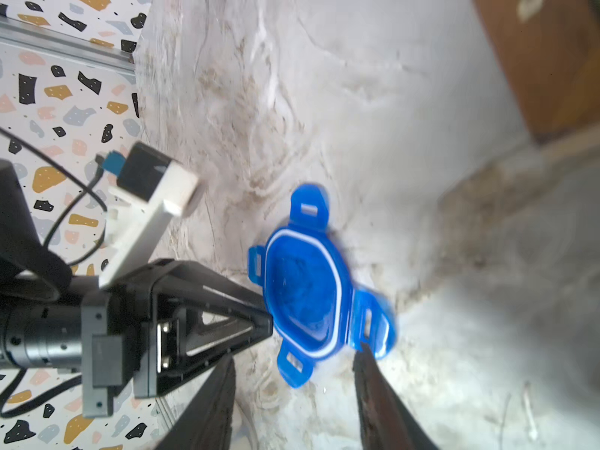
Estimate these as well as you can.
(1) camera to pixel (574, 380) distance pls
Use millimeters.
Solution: about 84 millimeters
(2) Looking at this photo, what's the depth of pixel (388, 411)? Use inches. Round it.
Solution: about 3 inches
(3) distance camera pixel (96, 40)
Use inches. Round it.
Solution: about 20 inches
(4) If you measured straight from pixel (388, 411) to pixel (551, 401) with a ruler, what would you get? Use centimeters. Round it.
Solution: about 7 centimeters
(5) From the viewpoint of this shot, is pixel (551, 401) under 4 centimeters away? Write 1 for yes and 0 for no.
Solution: 0
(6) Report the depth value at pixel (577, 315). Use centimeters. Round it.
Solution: about 8 centimeters
